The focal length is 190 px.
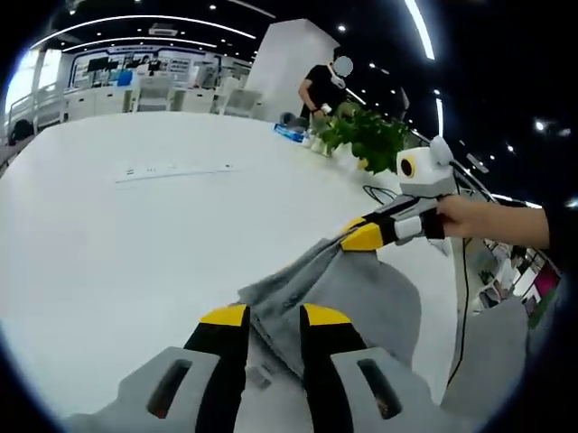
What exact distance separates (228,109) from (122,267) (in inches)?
102.16

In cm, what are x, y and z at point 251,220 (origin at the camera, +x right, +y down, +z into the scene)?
(-4.4, 0.2, 27.1)

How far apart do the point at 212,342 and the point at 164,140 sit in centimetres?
49.3

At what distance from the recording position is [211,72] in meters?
2.329

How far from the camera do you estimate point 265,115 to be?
8.802 ft

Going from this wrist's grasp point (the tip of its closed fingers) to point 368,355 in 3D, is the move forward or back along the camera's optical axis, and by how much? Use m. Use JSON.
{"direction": "back", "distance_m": 0.068}

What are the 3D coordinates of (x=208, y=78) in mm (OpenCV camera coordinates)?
(-1223, -2332, 2346)

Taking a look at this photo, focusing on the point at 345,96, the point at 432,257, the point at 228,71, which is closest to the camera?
the point at 432,257

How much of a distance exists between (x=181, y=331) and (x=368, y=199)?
576mm

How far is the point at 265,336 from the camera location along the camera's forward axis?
14.1 cm

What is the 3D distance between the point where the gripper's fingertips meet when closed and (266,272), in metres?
0.085

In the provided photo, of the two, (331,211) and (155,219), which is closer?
(155,219)

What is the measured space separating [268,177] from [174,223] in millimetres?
241

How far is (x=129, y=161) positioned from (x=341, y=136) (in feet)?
2.114

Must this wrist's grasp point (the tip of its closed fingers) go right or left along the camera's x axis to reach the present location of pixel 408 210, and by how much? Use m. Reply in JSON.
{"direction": "right", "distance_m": 0.154}

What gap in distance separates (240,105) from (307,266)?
8.866ft

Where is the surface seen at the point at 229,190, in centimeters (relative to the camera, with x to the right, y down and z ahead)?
(-8.9, -4.8, 31.3)

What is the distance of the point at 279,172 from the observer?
451mm

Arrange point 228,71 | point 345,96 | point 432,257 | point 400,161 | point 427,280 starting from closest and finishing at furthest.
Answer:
point 400,161 → point 427,280 → point 432,257 → point 345,96 → point 228,71

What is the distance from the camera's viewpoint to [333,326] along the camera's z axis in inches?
3.26

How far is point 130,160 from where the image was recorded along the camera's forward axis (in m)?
0.276

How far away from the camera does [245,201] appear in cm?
30.2

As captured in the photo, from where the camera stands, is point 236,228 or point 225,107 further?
point 225,107

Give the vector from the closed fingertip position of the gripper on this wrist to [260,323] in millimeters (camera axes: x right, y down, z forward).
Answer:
(-16, 40, 23)

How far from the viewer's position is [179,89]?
1736 millimetres

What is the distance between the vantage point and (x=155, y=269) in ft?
0.509
